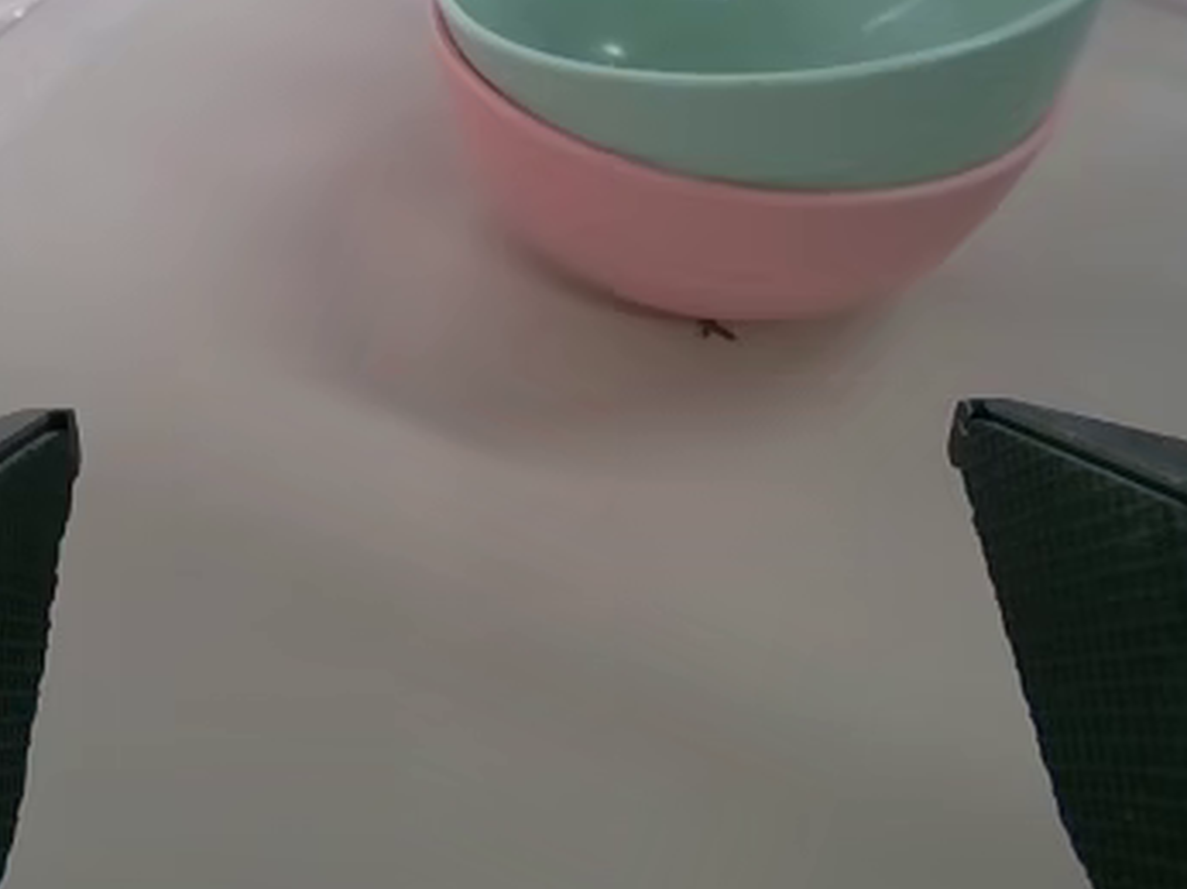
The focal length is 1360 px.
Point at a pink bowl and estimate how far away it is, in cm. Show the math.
Location: (739, 231)
Endpoints: (463, 145), (975, 224)
Size in the image = √((975 − 463)² + (224 − 145)²) = 518 px
True size ≈ 10.0 cm
Depth = focal length × true size / size in the image = 1360 × 10.0 / 518 = 26.3 cm
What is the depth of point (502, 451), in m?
0.26
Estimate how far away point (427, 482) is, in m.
0.26
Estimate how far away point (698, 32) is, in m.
0.34
